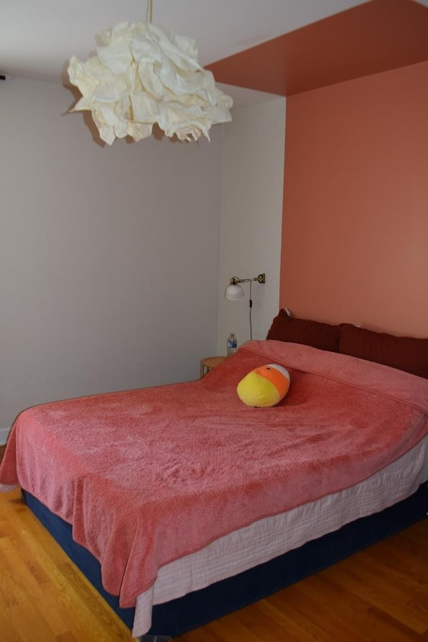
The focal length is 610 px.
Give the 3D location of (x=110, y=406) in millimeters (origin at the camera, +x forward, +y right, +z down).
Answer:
(3344, -570, 471)

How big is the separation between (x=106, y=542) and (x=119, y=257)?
2.59 m

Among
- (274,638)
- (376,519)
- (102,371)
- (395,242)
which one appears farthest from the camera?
(102,371)

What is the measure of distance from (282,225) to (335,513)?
7.60 ft

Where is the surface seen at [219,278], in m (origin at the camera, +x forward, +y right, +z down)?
(5.07, 0.04, -0.36)

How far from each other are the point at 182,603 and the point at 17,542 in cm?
108

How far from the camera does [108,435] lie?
2908mm

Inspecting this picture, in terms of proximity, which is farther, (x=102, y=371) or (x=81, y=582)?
(x=102, y=371)

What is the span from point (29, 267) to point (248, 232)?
5.47 feet

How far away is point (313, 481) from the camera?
2.55 m

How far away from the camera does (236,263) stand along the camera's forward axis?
4867mm

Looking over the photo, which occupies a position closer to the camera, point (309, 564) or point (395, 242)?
point (309, 564)

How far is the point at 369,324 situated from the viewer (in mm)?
3793

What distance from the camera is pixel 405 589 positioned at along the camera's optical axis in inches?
103

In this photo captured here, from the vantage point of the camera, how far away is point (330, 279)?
159 inches

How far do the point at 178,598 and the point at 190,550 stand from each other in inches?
8.3

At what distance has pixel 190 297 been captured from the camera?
16.2 ft

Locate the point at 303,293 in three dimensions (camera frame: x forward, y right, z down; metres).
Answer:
(4.24, 0.63, -0.19)

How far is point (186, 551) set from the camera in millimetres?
2170

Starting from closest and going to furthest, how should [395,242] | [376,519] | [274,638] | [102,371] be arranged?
[274,638]
[376,519]
[395,242]
[102,371]

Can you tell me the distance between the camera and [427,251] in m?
3.45

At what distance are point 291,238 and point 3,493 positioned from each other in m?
2.51

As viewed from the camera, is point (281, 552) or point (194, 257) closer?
point (281, 552)
